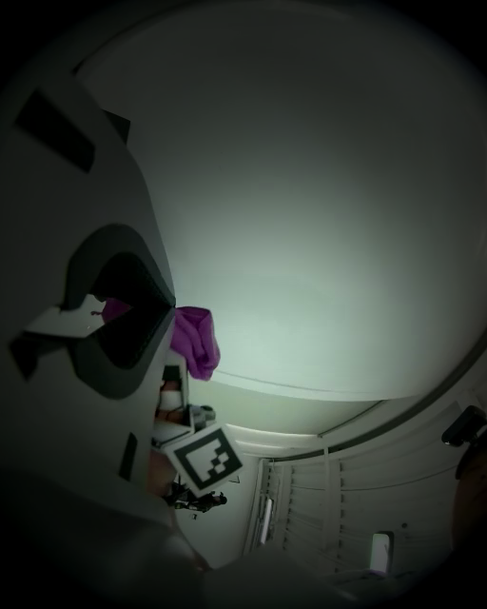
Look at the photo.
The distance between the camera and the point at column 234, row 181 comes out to 22.2 centimetres.
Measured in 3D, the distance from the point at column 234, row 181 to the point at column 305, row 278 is 24.7 centimetres.
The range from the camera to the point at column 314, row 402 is 98.8 centimetres.
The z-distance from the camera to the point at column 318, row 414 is 114.6 centimetres.
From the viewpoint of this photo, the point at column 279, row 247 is 27.8 centimetres away.
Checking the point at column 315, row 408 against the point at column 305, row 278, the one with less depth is the point at column 305, row 278.
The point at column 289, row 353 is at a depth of 43.2 centimetres.
